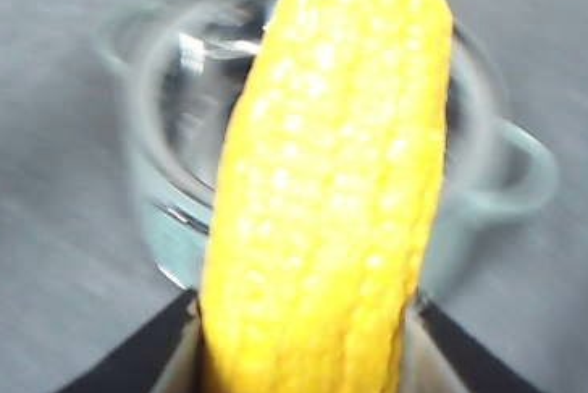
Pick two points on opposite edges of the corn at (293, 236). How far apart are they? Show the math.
Actual size ≈ 3.3 cm
Edge pixels: (212, 224), (421, 256)
Size in pixels = √((421 − 212)² + (256 − 224)²) = 211 px
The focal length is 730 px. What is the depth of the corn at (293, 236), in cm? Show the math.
Depth = focal length × actual size / size in pixels = 730 × 3.3 / 211 = 11.4 cm
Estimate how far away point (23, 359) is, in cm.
47.2
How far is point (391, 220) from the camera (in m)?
0.110
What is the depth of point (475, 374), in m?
0.098
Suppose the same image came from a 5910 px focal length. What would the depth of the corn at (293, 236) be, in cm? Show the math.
Depth = focal length × actual size / size in pixels = 5910 × 3.3 / 211 = 92.4 cm
